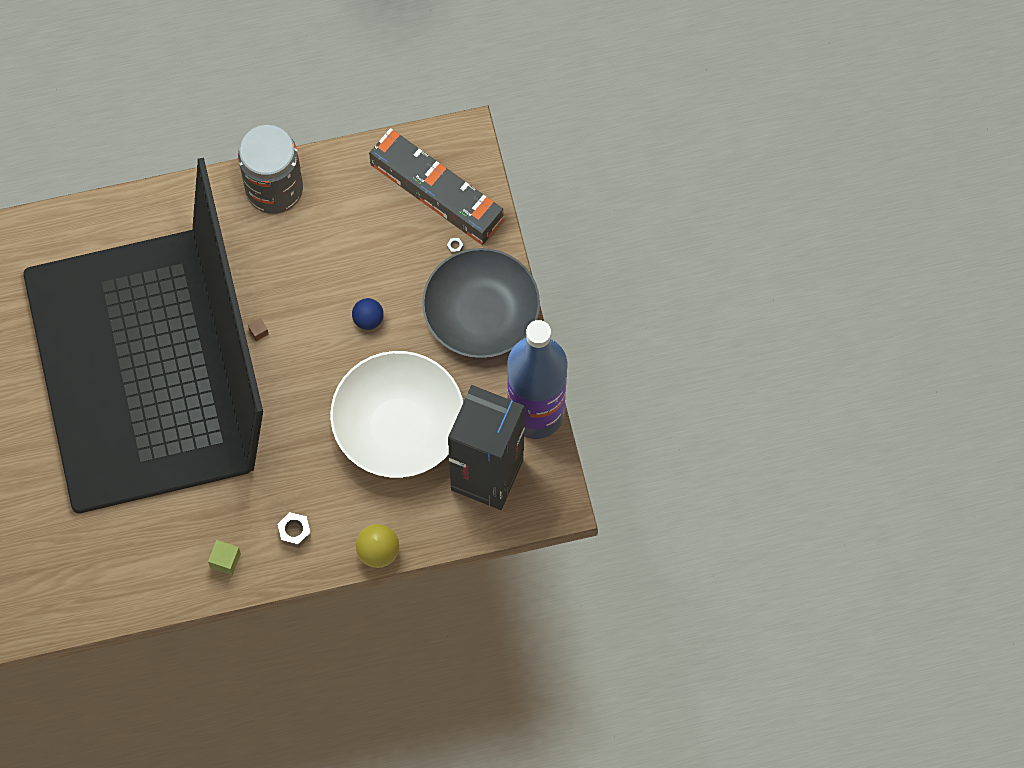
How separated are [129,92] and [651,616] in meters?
1.24

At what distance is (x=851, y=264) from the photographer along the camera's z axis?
440.6cm

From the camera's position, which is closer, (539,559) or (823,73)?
(539,559)

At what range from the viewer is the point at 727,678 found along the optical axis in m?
4.17

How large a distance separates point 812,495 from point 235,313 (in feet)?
4.00

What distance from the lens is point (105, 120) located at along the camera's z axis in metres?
4.49

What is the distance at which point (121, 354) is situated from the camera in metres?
3.62

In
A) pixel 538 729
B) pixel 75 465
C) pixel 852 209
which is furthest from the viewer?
pixel 852 209

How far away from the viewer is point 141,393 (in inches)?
141.91

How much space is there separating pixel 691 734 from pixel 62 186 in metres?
1.36

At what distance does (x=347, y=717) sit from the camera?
163.43 inches

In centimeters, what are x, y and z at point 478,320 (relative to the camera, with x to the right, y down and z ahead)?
(-4.5, -8.5, 365.0)

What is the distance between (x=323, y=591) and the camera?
3.53 metres

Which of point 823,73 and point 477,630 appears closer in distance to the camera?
point 477,630

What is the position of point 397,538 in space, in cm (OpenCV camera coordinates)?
(-14.8, 20.0, 351.3)

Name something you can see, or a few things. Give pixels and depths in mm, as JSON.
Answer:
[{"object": "box", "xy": [486, 447], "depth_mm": 3361}, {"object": "jar", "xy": [270, 169], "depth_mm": 3585}]

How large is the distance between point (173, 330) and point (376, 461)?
33.2 centimetres

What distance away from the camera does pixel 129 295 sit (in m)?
3.65
